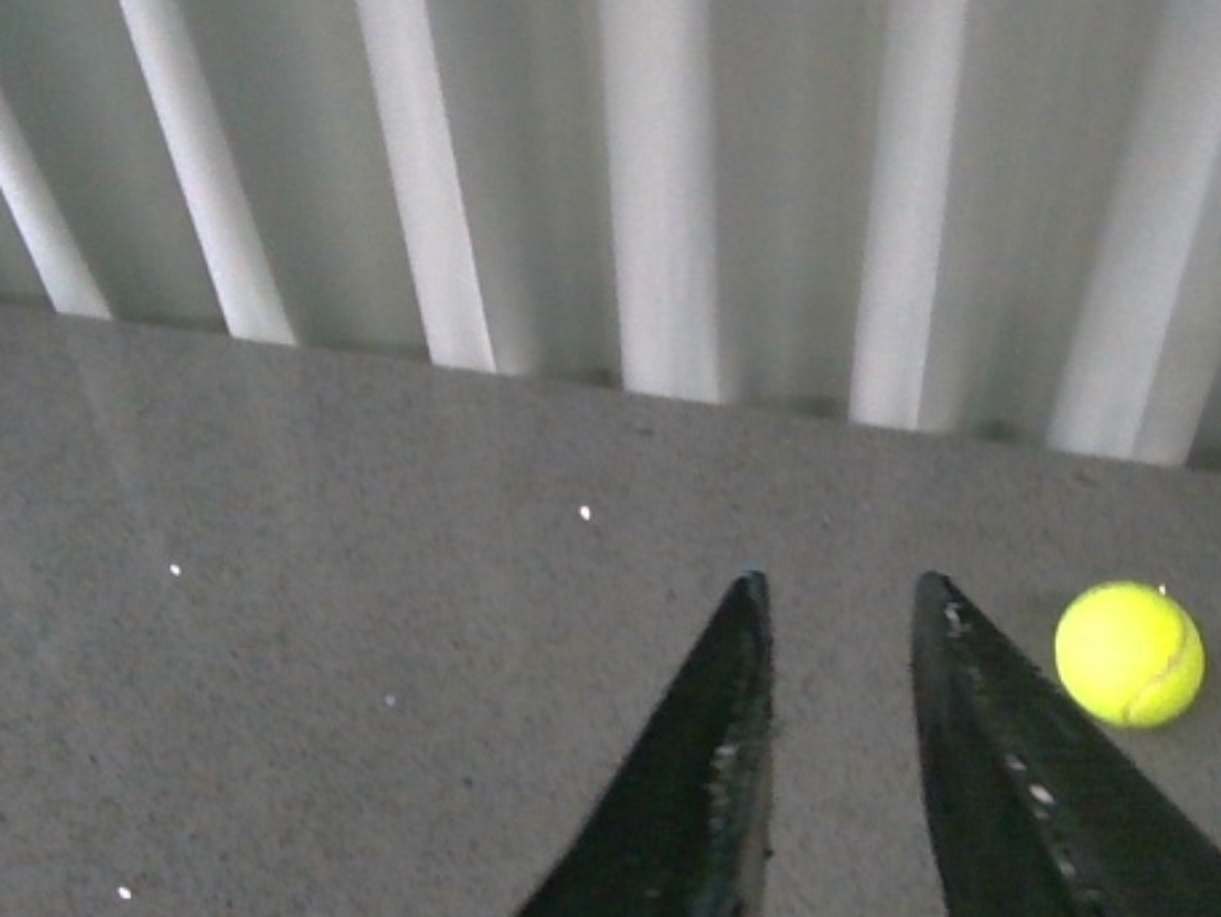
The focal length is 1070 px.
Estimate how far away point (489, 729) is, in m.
0.51
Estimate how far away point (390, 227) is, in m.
0.69
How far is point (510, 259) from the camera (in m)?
0.68
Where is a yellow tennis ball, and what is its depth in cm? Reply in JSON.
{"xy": [1129, 649], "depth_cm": 49.1}
